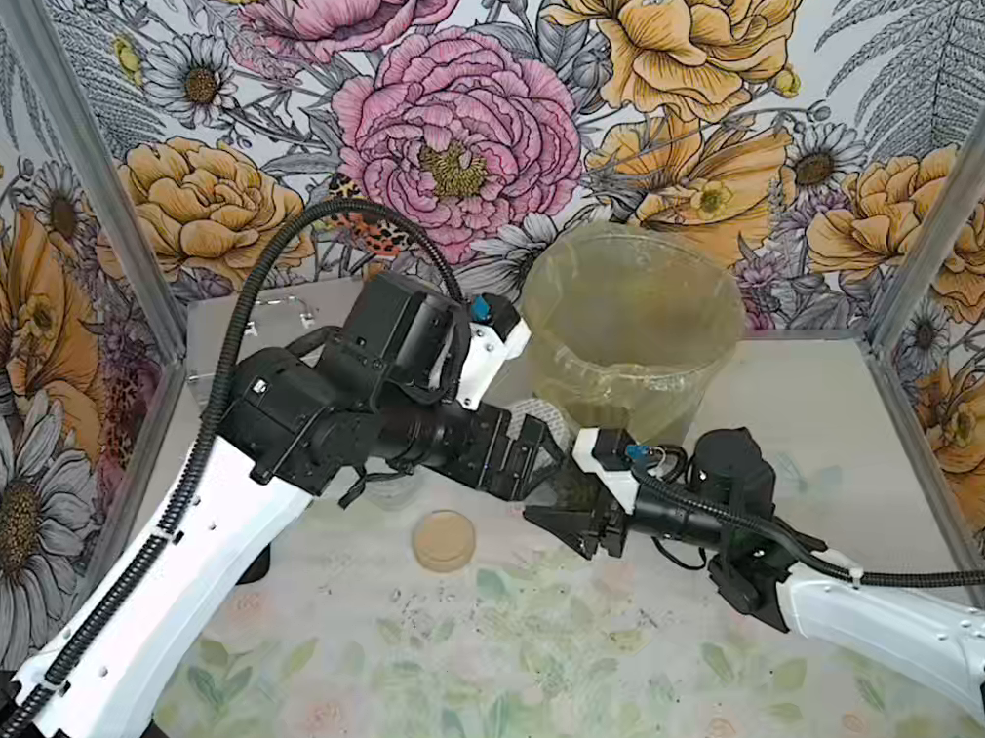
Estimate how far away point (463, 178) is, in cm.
105.1
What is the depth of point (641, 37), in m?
0.906
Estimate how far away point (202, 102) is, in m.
0.968
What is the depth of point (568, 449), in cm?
67.6
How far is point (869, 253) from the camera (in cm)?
115.5
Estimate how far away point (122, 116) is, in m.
0.972
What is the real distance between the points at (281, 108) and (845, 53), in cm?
71.7
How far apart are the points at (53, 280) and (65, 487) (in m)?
0.267
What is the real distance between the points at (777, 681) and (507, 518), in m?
0.390
